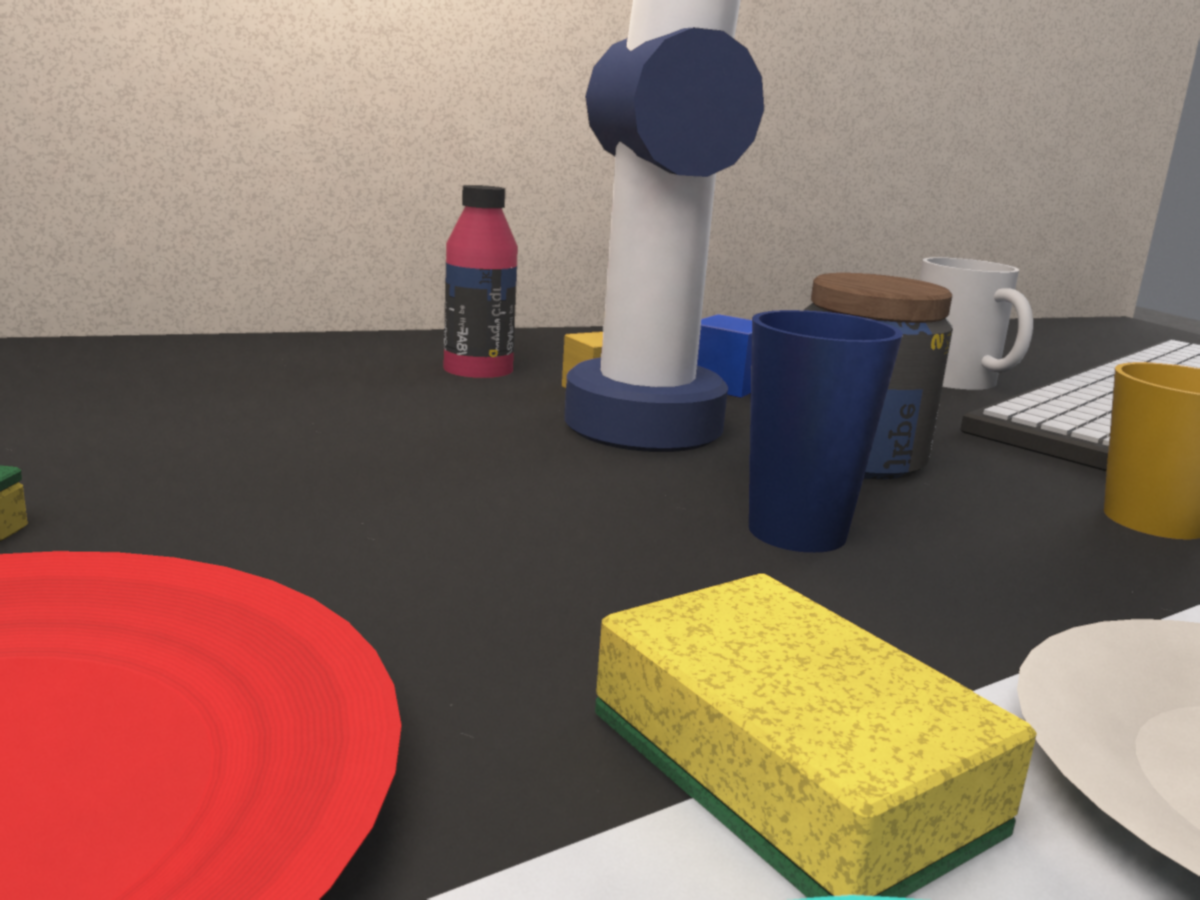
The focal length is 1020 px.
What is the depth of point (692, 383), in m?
0.61
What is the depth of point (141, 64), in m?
0.72
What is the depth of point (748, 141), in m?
0.56
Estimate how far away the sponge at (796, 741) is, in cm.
28.6
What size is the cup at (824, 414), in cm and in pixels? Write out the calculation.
True size ≈ 11.6 cm
Opposite edges: (820, 552), (827, 312)
Apparent size = √((827 - 820)² + (552 - 312)²) = 240 px
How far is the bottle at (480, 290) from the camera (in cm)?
70.1
